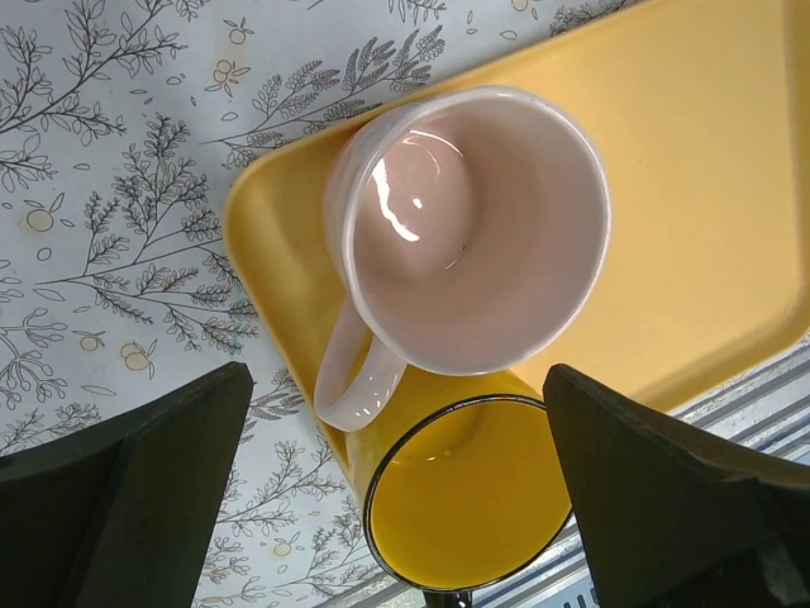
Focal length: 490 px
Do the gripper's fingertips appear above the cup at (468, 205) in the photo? No.
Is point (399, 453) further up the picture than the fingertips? No.
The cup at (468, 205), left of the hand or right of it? Right.
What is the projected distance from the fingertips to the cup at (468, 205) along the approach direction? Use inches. Approximately 4.1in.
